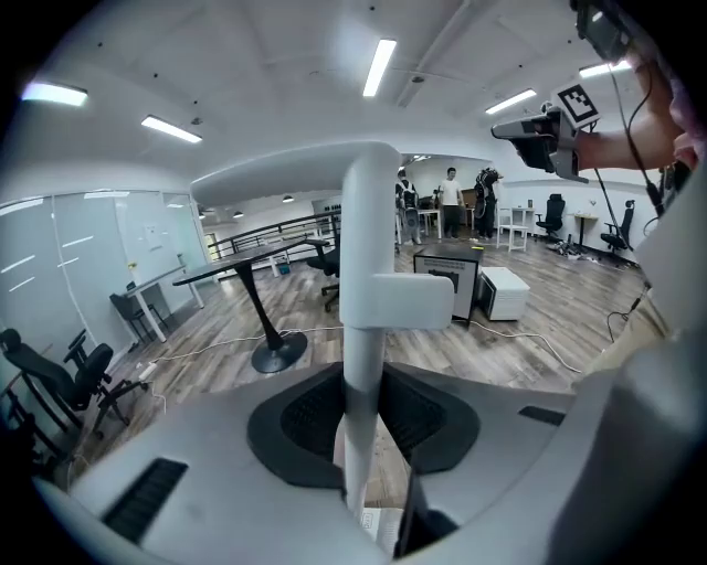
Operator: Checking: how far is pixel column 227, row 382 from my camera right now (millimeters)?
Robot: 815 mm
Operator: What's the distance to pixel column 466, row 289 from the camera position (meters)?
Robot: 0.911 m
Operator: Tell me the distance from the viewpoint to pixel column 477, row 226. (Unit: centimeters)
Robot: 340.9 cm
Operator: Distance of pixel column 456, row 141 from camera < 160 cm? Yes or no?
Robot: no
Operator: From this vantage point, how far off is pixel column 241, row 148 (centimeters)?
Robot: 256.4 cm
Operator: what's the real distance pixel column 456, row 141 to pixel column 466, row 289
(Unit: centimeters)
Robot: 460.5 cm
